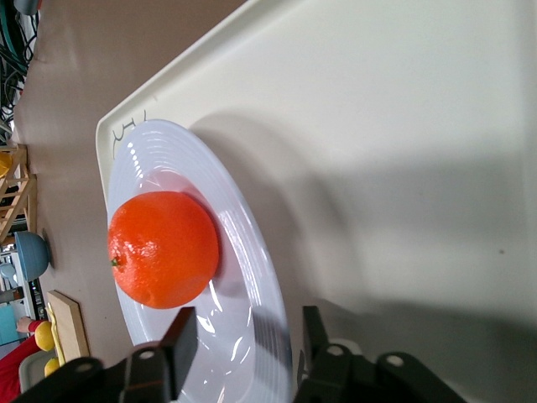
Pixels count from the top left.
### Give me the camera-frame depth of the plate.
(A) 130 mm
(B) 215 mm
(B) 215 mm

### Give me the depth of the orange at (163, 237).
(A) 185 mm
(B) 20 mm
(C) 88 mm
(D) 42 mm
(A) 185 mm

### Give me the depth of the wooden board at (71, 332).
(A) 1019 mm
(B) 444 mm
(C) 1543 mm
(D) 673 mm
(D) 673 mm

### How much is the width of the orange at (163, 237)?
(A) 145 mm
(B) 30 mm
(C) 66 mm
(C) 66 mm

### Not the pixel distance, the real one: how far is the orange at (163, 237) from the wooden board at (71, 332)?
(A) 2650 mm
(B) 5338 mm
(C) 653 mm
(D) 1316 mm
(C) 653 mm

